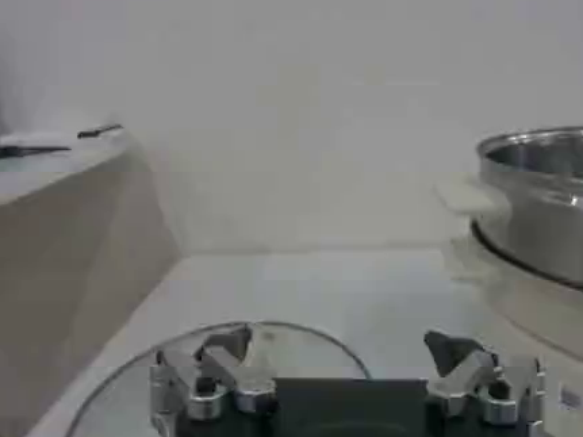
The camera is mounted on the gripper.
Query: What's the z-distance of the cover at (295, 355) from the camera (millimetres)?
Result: 489
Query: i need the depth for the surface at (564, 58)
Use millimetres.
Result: 644
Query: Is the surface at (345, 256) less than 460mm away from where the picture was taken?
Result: No
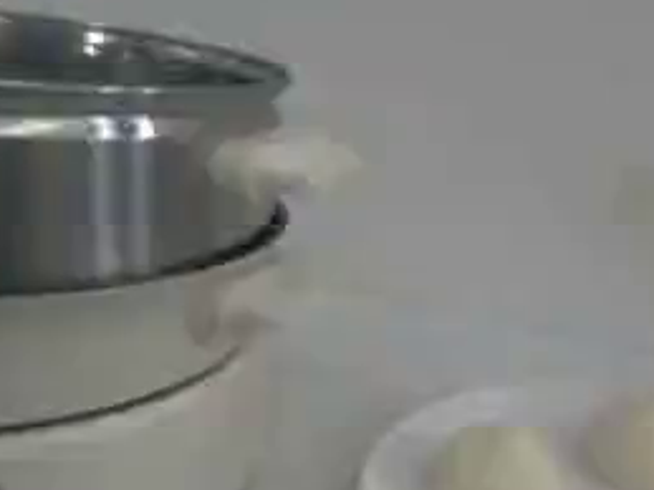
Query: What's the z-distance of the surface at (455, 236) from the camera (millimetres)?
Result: 732
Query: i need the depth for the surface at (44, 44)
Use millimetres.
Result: 554
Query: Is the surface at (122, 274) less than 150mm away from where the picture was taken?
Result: No
